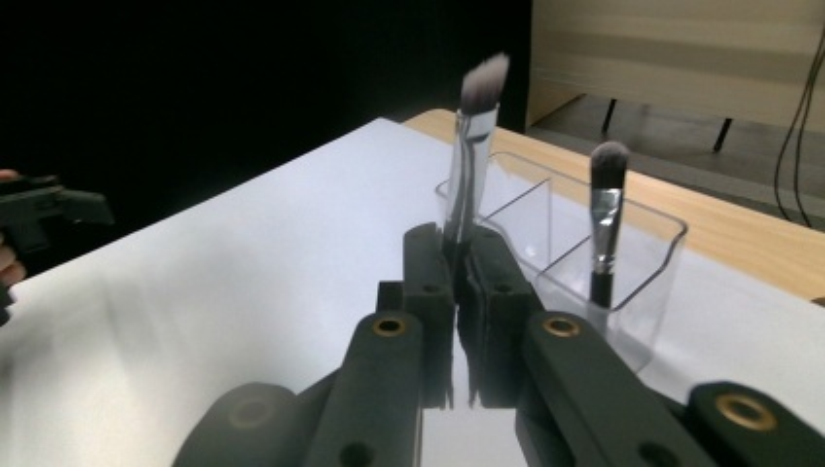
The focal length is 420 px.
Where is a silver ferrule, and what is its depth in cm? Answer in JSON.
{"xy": [606, 199], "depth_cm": 22.3}
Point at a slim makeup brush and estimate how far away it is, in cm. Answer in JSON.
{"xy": [608, 158], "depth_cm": 21.9}
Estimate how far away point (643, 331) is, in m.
0.222
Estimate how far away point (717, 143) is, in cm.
150.9
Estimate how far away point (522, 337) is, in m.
0.077
